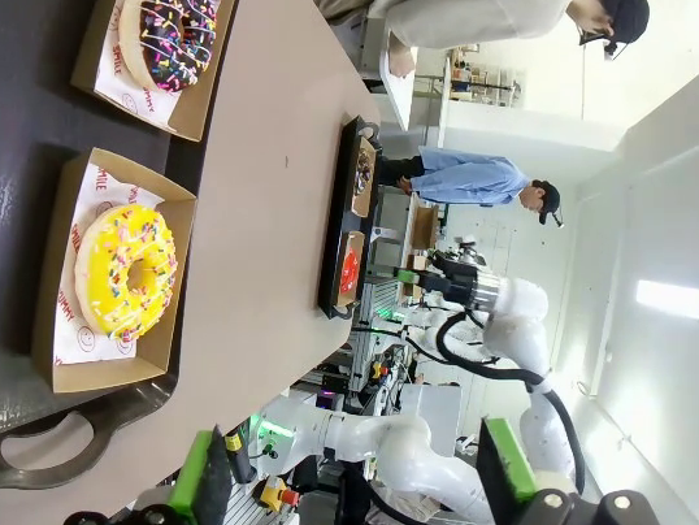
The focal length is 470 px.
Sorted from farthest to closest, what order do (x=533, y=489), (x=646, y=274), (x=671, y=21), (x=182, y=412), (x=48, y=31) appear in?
1. (x=646, y=274)
2. (x=671, y=21)
3. (x=182, y=412)
4. (x=48, y=31)
5. (x=533, y=489)

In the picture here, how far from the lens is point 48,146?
24.4cm

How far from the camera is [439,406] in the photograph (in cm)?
268.1

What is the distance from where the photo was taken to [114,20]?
0.257 m

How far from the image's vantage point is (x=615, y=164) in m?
4.184

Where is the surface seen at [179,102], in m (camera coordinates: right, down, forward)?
(-0.138, -0.131, 0.352)

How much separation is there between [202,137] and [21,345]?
0.686 ft

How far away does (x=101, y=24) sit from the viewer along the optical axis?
235 mm

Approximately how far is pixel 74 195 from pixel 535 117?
465.6 centimetres

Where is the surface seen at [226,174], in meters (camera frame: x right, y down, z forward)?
(-0.132, -0.095, 0.490)

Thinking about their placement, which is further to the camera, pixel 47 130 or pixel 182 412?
pixel 182 412

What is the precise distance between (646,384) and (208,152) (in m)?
3.555

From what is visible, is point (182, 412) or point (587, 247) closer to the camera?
point (182, 412)

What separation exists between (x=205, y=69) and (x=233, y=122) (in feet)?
0.474

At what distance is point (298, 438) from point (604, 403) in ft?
11.545

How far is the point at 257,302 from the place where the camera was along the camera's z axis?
61.9cm

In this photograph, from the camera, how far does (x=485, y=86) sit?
4.324 metres

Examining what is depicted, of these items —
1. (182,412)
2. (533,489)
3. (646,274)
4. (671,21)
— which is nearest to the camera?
(533,489)

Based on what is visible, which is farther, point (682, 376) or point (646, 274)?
point (646, 274)

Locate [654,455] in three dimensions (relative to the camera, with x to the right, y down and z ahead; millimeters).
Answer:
(2079, 1306, 2556)

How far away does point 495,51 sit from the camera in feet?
13.835

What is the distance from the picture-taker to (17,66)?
0.204 meters

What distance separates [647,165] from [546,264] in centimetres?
161.9
